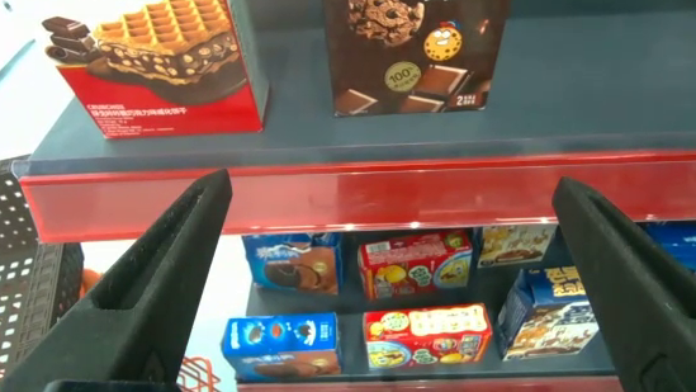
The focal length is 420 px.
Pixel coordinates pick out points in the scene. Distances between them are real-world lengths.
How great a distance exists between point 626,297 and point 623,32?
278mm

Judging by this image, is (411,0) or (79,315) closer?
(79,315)

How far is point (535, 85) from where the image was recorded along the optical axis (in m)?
0.255

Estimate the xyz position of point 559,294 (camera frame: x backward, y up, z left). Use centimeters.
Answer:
(-42.9, -10.5, -22.5)

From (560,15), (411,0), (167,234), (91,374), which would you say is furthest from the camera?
(560,15)

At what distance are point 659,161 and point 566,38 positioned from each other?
0.118 m

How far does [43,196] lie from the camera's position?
9.39 inches

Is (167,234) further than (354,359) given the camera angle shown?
No

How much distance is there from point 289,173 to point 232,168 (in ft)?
0.111

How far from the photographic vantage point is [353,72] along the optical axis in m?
0.224

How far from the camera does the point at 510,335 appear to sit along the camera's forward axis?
1.646 ft

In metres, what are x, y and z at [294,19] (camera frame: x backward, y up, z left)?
(-0.324, 0.135, 0.041)

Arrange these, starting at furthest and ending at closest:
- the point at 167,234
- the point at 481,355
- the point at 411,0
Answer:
the point at 481,355 > the point at 411,0 > the point at 167,234

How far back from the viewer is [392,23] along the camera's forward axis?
0.666ft

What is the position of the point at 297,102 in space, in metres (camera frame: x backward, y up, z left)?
(-0.259, 0.058, 0.031)

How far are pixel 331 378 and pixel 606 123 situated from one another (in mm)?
443

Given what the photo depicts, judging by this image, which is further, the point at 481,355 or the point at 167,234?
the point at 481,355

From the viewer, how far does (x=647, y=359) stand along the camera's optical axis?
81mm

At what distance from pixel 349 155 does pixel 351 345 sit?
39.3cm

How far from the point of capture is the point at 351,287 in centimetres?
61.7

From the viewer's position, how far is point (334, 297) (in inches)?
24.02

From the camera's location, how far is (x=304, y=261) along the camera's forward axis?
1.897ft

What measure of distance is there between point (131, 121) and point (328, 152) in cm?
11.4
